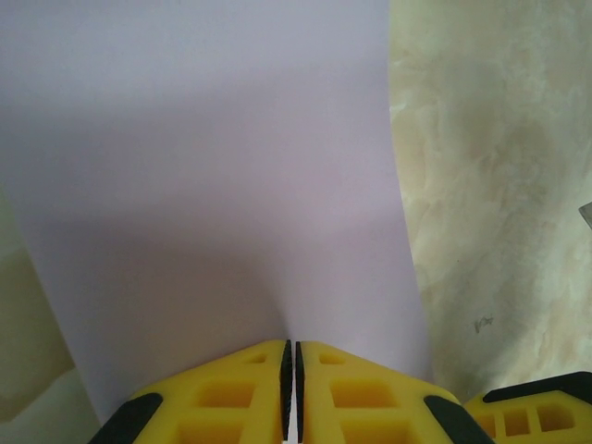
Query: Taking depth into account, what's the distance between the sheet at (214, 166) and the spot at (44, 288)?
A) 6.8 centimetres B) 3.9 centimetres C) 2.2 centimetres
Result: B
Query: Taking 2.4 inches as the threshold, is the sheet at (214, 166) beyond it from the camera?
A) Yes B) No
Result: A
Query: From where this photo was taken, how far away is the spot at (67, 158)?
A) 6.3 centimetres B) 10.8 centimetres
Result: A
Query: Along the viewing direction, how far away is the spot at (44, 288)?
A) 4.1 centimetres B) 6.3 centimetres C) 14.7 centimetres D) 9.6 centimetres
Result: B
